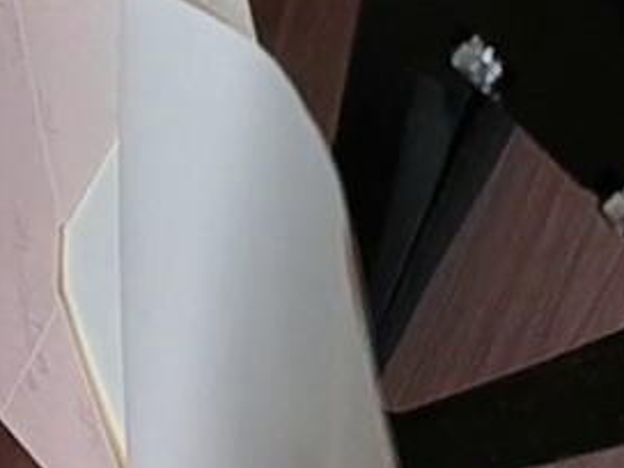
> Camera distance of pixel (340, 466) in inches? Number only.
3.8
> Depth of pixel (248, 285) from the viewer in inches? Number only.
4.1
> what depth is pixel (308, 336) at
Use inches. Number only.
3.9
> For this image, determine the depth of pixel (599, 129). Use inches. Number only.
2.6
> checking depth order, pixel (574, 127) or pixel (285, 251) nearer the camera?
pixel (574, 127)
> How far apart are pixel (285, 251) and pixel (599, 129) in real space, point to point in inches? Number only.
1.8
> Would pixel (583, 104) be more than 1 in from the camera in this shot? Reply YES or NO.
YES.
